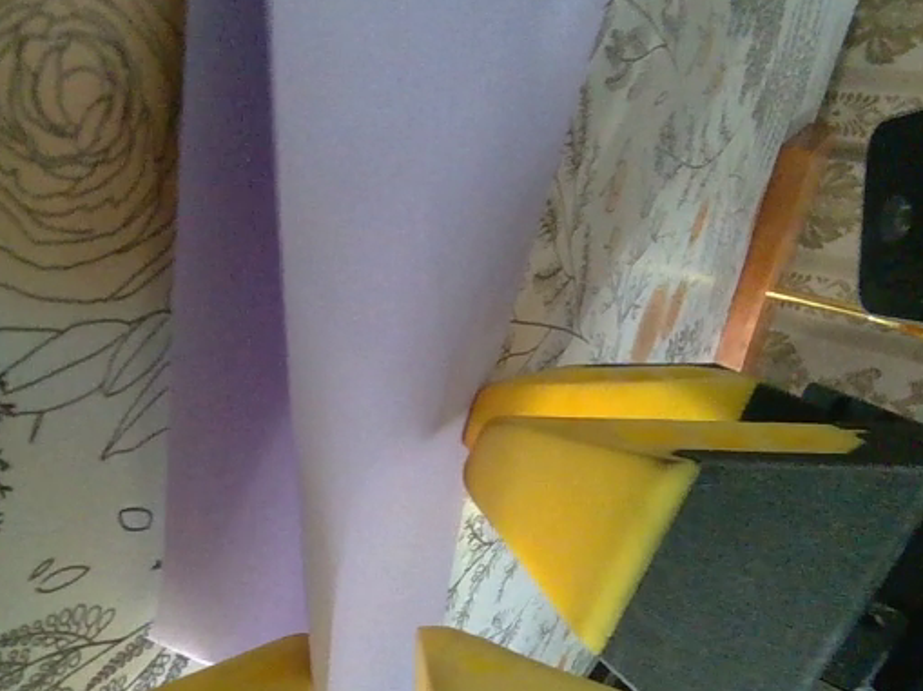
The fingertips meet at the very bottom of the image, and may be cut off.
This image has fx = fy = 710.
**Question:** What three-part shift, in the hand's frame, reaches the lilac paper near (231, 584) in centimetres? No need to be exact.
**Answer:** 2 left, 0 up, 1 forward

